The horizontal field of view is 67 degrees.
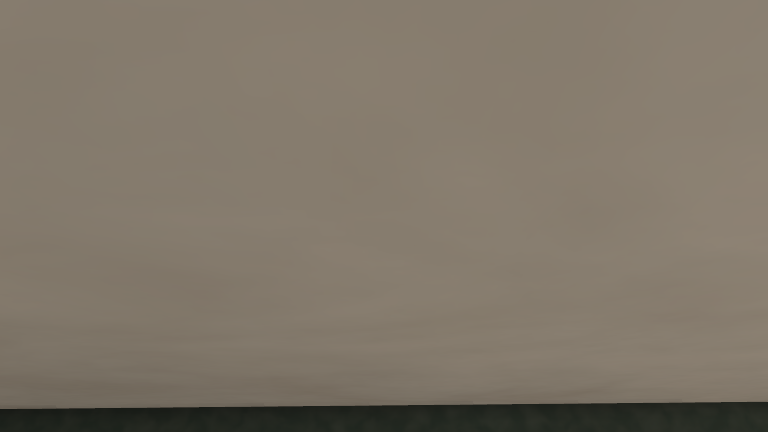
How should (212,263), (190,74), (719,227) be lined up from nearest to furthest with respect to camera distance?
1. (190,74)
2. (719,227)
3. (212,263)

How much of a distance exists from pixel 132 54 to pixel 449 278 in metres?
0.299

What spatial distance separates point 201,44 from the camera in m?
0.196

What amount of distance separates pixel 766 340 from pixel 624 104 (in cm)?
60.6

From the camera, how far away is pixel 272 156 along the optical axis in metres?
0.268

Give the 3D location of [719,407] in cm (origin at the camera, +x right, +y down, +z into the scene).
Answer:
(79.3, 45.3, 138.4)

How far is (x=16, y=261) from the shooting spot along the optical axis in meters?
0.400

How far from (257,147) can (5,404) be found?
1361 mm

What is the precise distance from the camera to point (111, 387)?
1.031 metres

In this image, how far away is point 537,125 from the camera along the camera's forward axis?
245 mm

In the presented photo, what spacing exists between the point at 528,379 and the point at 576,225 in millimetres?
702

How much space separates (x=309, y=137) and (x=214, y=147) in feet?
0.144

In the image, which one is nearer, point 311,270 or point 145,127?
point 145,127

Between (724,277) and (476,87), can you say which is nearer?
(476,87)

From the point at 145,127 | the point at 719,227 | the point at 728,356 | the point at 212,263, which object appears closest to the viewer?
the point at 145,127

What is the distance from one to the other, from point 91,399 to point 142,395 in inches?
5.69

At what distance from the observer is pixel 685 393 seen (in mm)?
1207

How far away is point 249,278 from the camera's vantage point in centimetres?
44.1

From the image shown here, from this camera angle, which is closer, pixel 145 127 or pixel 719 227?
pixel 145 127

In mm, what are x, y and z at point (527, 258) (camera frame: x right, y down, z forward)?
(99, 29, 404)

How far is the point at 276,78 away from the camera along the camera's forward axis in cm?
21.4

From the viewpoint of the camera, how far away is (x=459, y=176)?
11.34 inches

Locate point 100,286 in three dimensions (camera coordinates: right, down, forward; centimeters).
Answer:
(-22.1, 5.5, 45.7)
